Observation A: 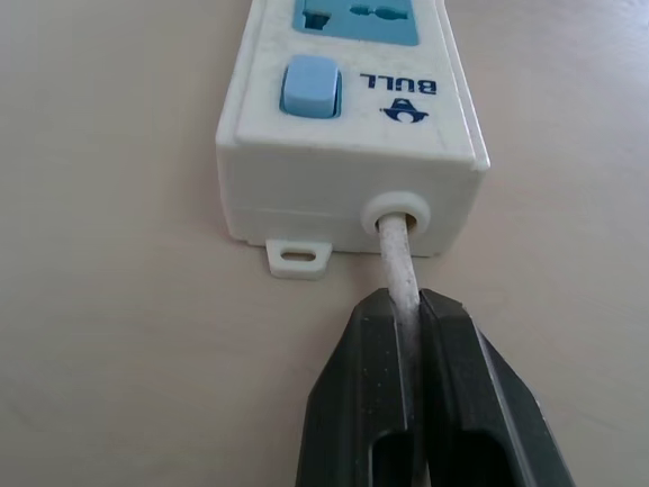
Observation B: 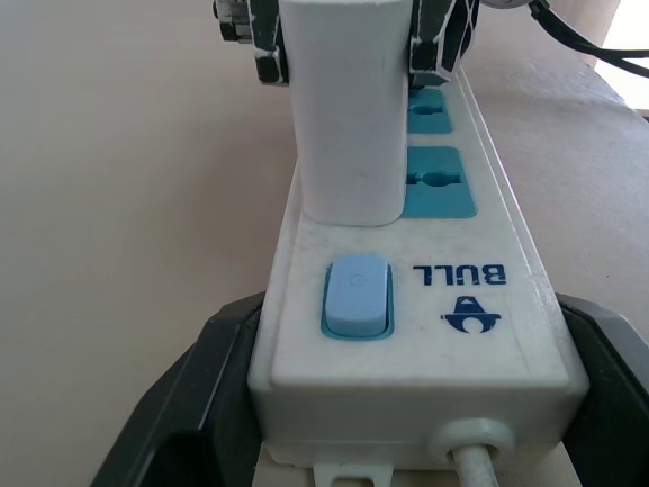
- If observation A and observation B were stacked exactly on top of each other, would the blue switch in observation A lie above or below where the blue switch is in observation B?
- Above
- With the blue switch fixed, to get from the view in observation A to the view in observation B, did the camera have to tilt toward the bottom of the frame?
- No
